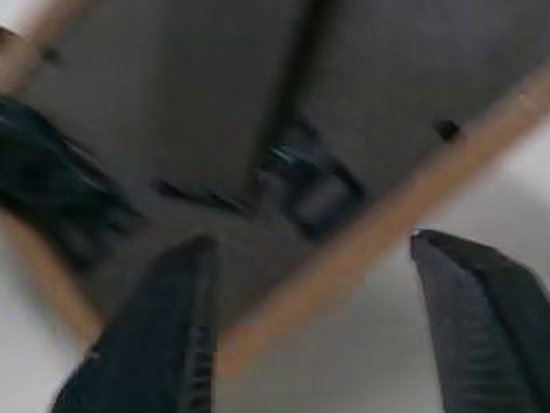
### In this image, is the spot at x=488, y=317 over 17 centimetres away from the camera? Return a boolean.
False

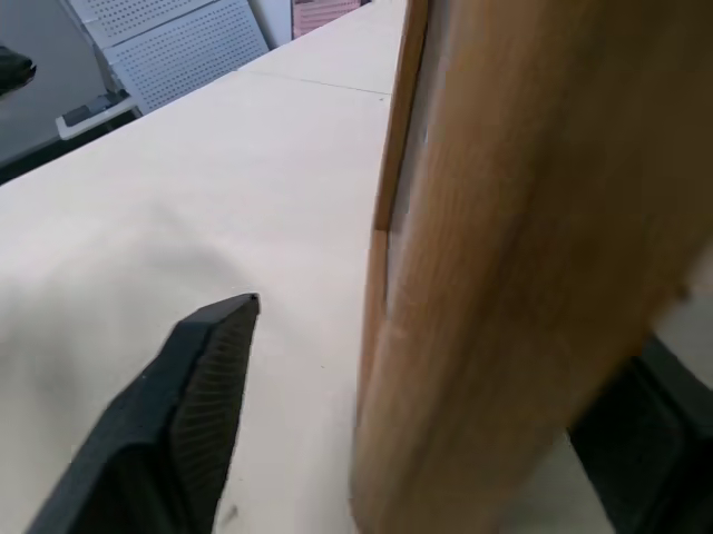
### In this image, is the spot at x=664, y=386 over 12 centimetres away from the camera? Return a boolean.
False

